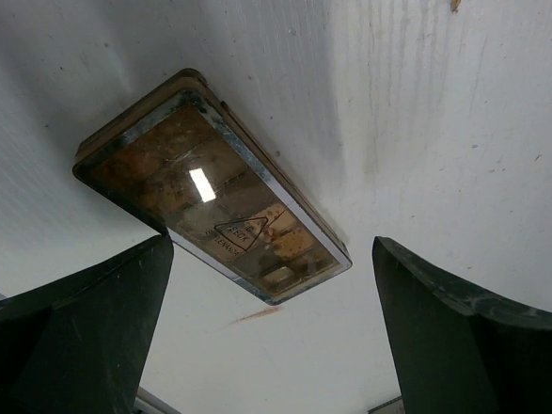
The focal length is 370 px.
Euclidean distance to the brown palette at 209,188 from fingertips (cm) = 3.0
